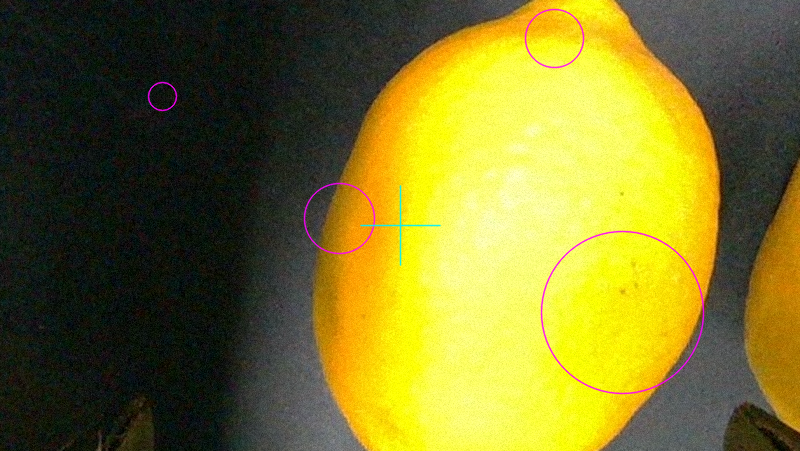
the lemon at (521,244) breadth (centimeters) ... 7
